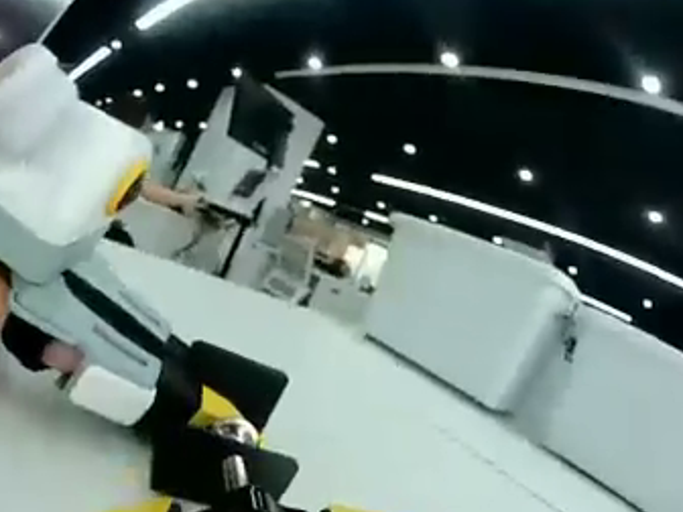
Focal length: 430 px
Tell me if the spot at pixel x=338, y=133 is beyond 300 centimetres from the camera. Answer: Yes.
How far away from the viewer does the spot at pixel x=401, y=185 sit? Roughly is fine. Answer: 520 centimetres.
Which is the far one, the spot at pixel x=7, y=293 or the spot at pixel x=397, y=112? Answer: The spot at pixel x=397, y=112.
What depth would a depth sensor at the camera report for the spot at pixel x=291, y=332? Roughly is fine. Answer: 60 centimetres.
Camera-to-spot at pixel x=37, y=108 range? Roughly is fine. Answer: 11 centimetres.
